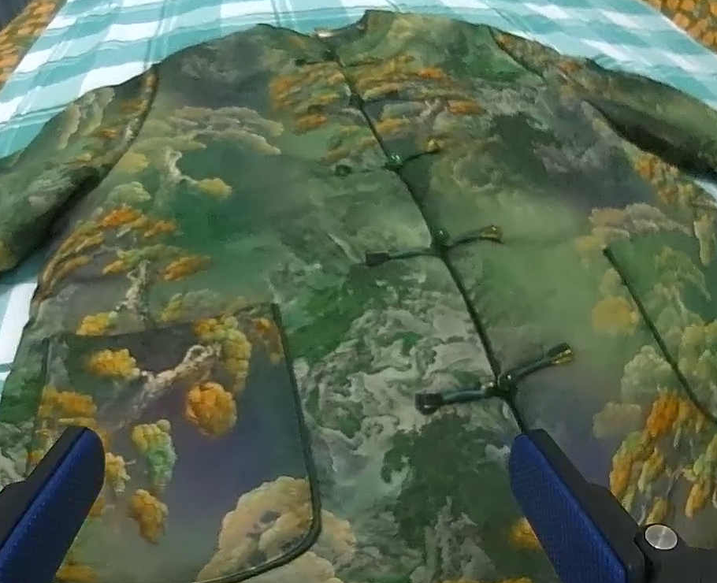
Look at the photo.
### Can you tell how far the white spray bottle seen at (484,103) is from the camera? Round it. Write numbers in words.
no white spray bottle in view

### Find the distance between the green padded jacket seen at (388,276) and the camera. Round it. Write numbers in words.
twenty-seven centimetres

### I want to know how far the spot at (433,55) is from the camera. Round it. Write numbers in words.
forty-five centimetres

